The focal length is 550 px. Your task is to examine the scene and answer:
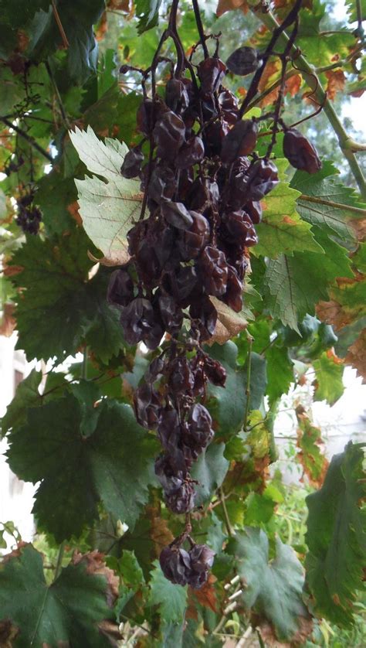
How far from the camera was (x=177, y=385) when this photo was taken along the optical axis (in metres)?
0.35

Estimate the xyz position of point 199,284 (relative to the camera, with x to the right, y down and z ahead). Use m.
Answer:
(0.01, -0.02, 0.32)

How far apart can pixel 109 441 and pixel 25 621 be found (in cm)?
20

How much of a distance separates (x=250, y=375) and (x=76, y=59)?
0.43 meters

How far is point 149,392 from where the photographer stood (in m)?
0.37

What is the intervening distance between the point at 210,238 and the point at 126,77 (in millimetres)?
786

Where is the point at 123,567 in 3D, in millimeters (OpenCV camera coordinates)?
(-92, 378, 853)

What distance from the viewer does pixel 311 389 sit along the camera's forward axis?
1.49 meters

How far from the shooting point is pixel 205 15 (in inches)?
34.4

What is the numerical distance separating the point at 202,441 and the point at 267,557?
0.60 metres

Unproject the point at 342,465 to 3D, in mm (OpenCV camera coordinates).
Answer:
(188, 167, 649)

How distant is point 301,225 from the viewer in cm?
45

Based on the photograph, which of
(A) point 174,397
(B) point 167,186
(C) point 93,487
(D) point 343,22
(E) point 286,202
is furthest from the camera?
(D) point 343,22

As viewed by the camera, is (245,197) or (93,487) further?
(93,487)

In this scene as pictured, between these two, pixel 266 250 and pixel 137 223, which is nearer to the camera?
pixel 137 223

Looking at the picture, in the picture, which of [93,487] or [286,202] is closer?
[286,202]

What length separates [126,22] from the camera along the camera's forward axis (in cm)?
111

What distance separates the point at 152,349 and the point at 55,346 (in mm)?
309

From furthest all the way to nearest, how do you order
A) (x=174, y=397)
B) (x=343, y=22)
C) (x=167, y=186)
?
(x=343, y=22) > (x=174, y=397) > (x=167, y=186)

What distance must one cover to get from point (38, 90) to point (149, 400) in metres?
0.60

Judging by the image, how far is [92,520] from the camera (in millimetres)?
618

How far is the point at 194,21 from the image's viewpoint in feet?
3.01

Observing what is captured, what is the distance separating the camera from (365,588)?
1.92 ft
